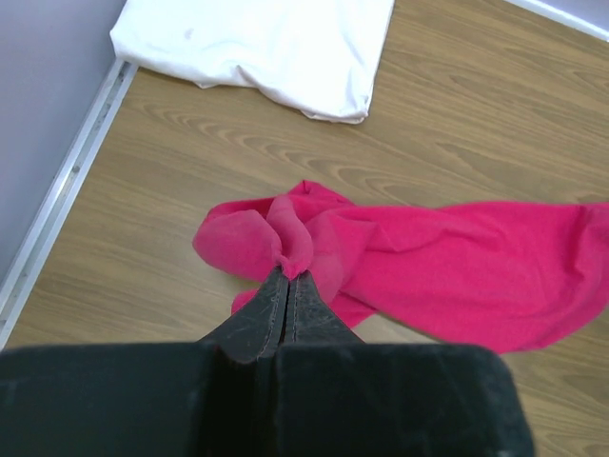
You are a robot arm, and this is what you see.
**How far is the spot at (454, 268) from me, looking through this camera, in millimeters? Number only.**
401

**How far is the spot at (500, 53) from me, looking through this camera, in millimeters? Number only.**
479

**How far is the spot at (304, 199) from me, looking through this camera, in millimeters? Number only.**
379

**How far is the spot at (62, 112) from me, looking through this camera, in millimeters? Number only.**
404

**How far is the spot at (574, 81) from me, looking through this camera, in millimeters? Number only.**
485

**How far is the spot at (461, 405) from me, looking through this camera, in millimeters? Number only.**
30

